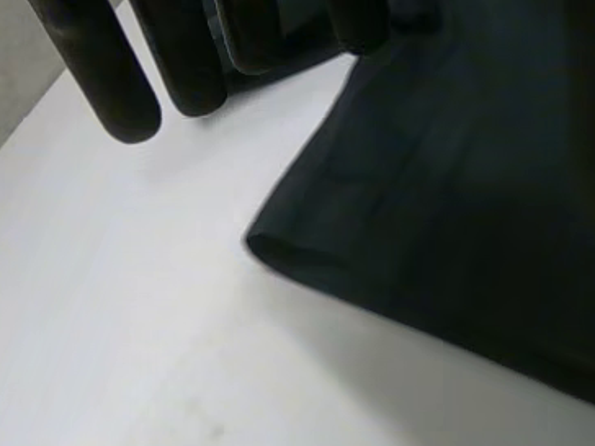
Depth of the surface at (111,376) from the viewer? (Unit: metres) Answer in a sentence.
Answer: The surface at (111,376) appears at a camera distance of 0.361 m.
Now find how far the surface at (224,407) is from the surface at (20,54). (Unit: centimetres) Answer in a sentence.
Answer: The surface at (20,54) and the surface at (224,407) sit about 58.7 cm from each other.
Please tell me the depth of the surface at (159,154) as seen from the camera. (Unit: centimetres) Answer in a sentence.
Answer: From the viewpoint of this photo, the surface at (159,154) is 46.6 cm away.
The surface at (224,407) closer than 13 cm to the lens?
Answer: Nope.
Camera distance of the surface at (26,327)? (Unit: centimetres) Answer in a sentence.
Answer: The camera is separated from the surface at (26,327) by 47.1 cm.
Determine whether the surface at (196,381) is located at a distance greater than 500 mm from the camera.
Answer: Nope.
